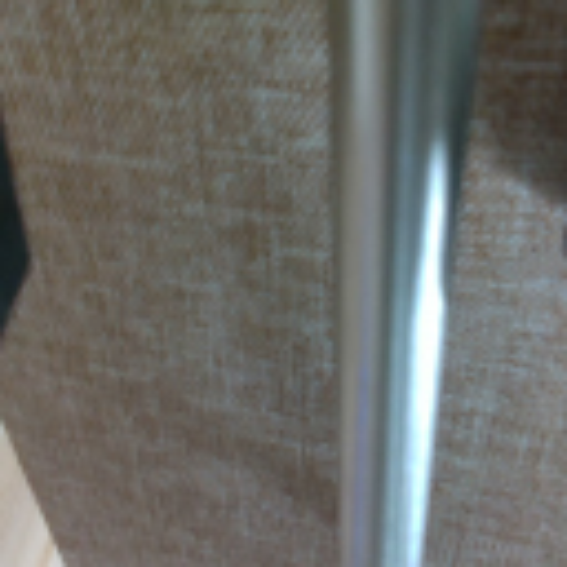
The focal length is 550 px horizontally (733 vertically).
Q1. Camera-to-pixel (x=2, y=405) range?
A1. 14.0 cm.

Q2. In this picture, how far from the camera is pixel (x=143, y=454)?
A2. 13.3 cm.

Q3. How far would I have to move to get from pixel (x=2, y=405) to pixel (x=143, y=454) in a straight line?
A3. 3.9 cm.

